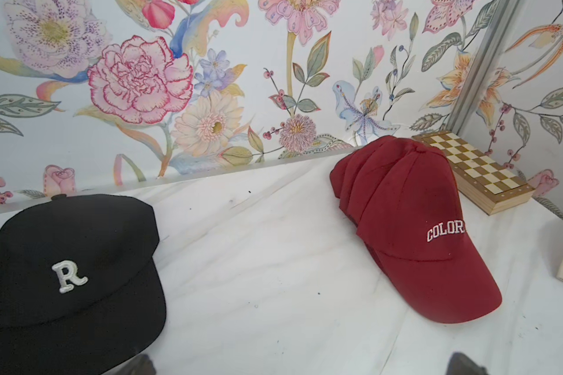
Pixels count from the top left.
1. If I push the black cap at [63, 293] from its right side, will it move toward the centre or away from the centre of the photo?
away from the centre
2. Suppose a hand presses on the camera-view left side of the red cap at [400, 191] and shoves it sideways; will the red cap at [400, 191] go toward the gripper or away from the gripper?
away from the gripper
3. If the red cap at [400, 191] slid into the black cap at [63, 293], which way would the black cap at [63, 293] get knocked from the camera's view, left or right?
left
